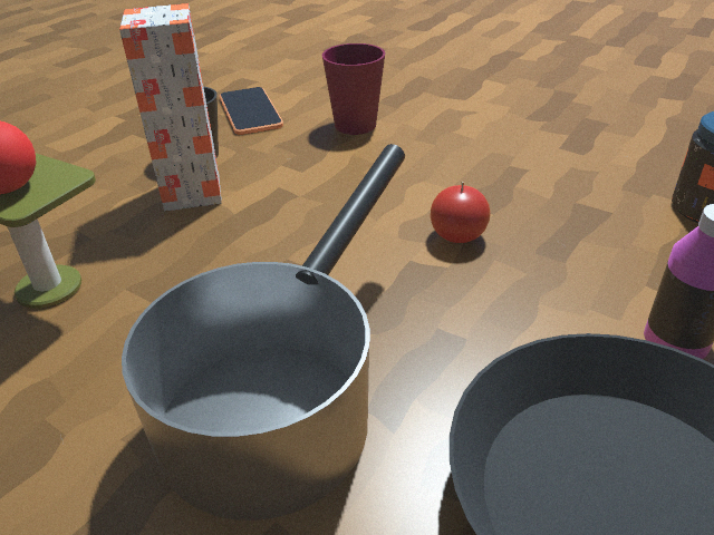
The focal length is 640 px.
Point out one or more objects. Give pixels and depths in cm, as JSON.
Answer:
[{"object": "cup", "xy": [354, 85], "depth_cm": 83.9}, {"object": "bottle", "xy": [700, 282], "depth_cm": 49.5}, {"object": "box", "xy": [172, 104], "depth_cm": 67.3}]

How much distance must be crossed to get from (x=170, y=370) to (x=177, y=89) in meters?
0.315

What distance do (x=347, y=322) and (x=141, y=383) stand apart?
0.158 meters

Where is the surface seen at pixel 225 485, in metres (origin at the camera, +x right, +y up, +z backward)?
(-0.084, -0.140, -0.409)

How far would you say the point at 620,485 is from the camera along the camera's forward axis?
1.466 ft

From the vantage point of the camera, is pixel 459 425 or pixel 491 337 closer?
pixel 459 425

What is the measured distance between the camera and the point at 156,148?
0.699 m

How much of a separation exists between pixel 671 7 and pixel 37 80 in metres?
1.225

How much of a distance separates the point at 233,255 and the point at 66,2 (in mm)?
1135

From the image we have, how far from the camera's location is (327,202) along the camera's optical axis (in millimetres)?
755

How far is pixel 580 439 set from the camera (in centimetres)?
47.8

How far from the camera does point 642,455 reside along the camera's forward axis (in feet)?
1.528

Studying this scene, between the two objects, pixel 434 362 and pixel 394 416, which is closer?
pixel 394 416

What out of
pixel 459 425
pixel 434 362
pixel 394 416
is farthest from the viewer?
pixel 434 362

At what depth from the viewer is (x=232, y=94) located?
99.8 cm

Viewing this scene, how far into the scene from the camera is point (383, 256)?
2.191ft

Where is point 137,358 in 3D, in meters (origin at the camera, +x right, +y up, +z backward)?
(-0.157, -0.065, -0.454)

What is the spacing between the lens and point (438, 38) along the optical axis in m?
1.201
